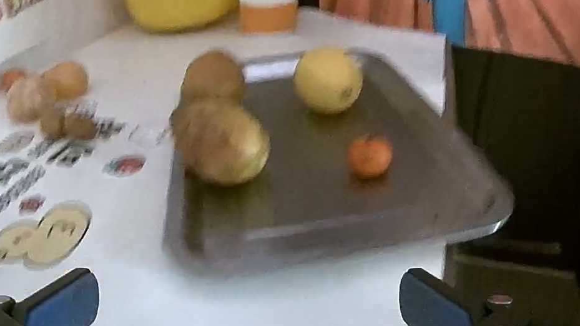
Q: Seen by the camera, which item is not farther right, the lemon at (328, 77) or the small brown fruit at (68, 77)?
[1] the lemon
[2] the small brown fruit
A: 2
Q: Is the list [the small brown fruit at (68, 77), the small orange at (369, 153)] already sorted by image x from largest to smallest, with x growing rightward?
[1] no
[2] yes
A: 1
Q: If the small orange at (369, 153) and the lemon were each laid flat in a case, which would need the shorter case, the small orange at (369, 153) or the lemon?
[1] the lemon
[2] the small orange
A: 2
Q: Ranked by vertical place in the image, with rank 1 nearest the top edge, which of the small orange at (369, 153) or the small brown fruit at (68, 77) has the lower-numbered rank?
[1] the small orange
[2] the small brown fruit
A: 2
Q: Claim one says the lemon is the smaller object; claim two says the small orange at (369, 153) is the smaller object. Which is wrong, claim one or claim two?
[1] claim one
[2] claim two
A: 1
